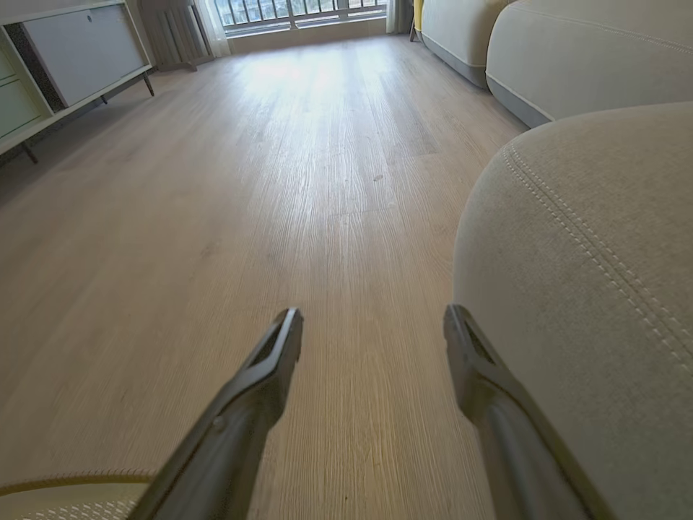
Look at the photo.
[request] Compute the depth of the seat at 667,289 in camera coordinates. In metres, please. Roughly is fine. Format: JSON
[reply] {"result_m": 0.16}
[request] Is it pixel 328,466 or pixel 359,338 that's closer to the camera? Format: JSON
[reply] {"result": "pixel 328,466"}
[request] Say which is nearer to the lens: pixel 25,440 or the cabinet at 16,80. Format: JSON
[reply] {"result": "pixel 25,440"}
[request] Please tell me the depth of pixel 450,115 as seen from the camera. In metres, please. Roughly is fine. Format: JSON
[reply] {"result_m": 1.30}
[request] I'm wondering how far the cabinet at 16,80 is from the seat at 667,289. In metres, please. Roughly is fine. Format: JSON
[reply] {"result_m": 1.87}
[request] Let me check the distance from pixel 359,338 to pixel 450,115. In metres, please. Roughly is fine. Format: JSON
[reply] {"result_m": 1.04}
